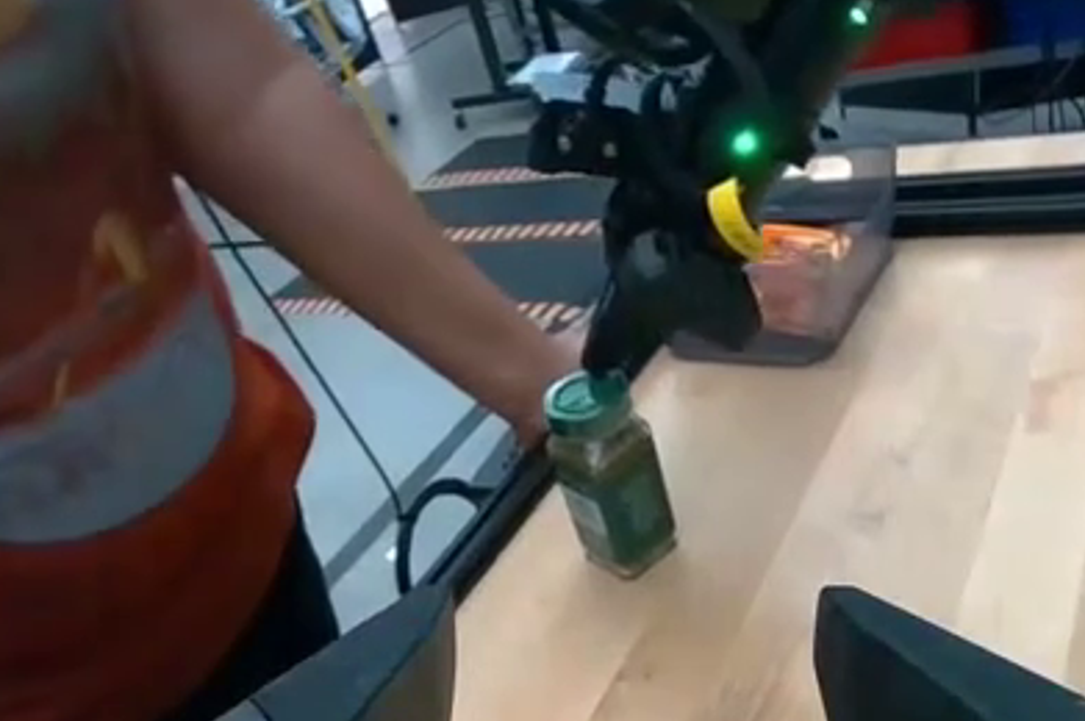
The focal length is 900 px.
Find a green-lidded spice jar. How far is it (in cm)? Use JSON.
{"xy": [614, 489], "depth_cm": 47.8}
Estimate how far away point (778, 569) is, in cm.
47.0
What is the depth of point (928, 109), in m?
2.86
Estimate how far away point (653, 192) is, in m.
0.38
